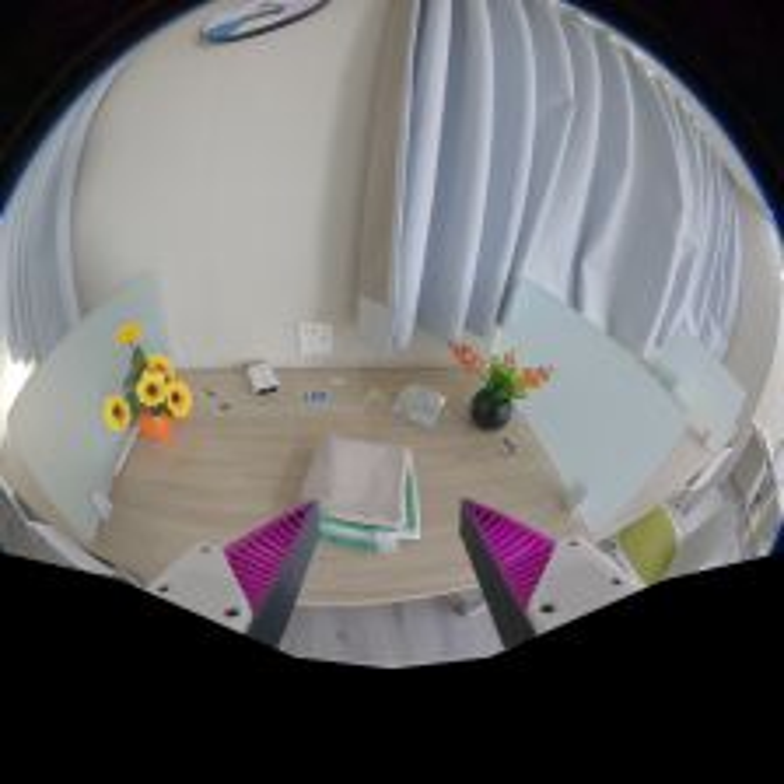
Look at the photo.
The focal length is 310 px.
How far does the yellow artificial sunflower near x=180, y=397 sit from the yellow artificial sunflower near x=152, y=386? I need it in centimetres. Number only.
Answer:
6.8
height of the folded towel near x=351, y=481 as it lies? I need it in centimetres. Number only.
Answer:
3.0
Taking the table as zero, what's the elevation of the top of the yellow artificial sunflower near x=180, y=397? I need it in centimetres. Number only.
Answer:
14.5
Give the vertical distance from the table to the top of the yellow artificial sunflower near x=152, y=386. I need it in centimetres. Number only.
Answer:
19.1
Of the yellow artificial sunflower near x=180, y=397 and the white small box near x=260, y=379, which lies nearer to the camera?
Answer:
yellow artificial sunflower
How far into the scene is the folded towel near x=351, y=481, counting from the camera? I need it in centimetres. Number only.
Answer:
53.4
